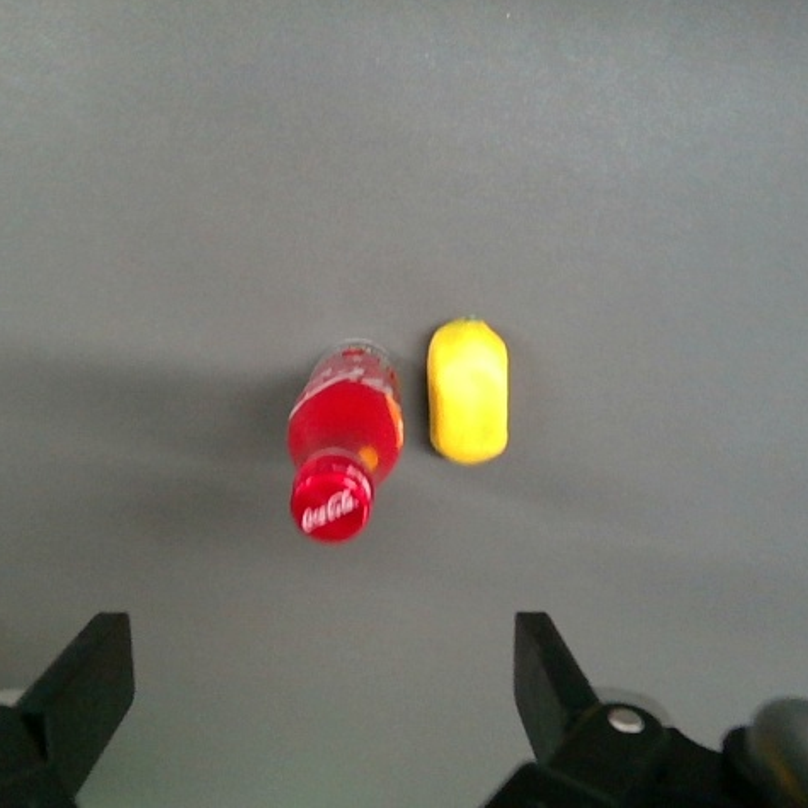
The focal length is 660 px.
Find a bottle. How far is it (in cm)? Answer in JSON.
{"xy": [346, 434], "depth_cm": 25.5}
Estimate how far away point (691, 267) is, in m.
0.374
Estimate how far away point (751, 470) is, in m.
0.405
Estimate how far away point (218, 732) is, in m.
0.468
